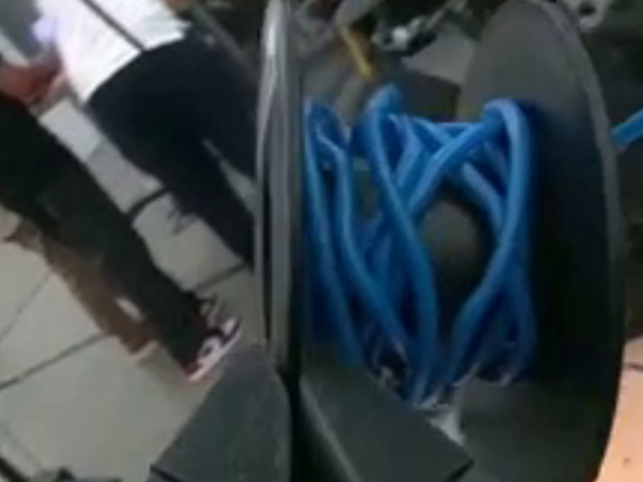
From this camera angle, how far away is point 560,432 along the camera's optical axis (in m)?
0.135

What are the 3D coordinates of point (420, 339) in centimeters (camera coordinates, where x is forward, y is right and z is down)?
(13.3, 1.3, 1.3)

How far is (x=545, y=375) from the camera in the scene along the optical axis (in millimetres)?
140

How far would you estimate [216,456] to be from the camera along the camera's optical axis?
0.074 metres

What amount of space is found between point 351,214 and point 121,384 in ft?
11.484

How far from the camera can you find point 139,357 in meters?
3.591

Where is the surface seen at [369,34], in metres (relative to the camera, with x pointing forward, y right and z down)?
(1.151, 0.053, -0.244)

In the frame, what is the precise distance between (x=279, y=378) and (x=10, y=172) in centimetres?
287.4

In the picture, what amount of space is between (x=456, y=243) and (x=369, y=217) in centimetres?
1.6

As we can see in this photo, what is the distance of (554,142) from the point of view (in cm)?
14.1

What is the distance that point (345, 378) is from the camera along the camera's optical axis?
0.303 feet

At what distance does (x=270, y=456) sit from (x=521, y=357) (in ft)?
0.244

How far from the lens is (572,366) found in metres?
0.135

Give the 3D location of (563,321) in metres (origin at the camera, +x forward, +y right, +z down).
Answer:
(0.137, 0.032, 0.011)

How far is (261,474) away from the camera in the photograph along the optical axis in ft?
0.234

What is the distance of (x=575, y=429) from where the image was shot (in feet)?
0.435
